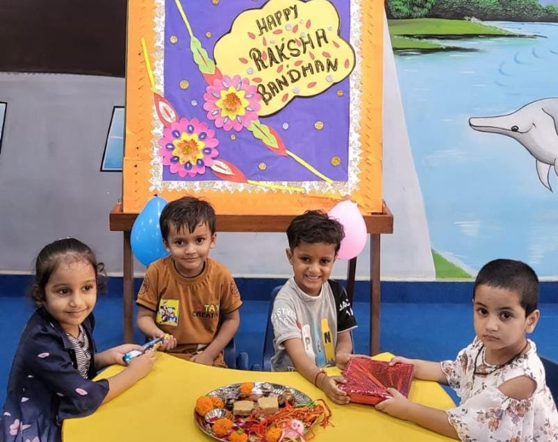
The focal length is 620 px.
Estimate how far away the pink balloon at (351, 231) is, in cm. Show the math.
Edges: (342, 200), (355, 257)
Physical size: about 21.1 cm
Apparent size = sqrt((355 - 342)^2 + (257 - 200)^2) = 58 px
Distance from the camera = focal length * physical size / apparent size = 620 * 21.1 / 58 = 225.6 cm
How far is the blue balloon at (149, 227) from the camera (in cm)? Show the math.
Edges: (148, 200), (149, 264)
Physical size: about 23.1 cm
Apparent size = sqrt((149 - 148)^2 + (264 - 200)^2) = 64 px
Distance from the camera = focal length * physical size / apparent size = 620 * 23.1 / 64 = 223.8 cm
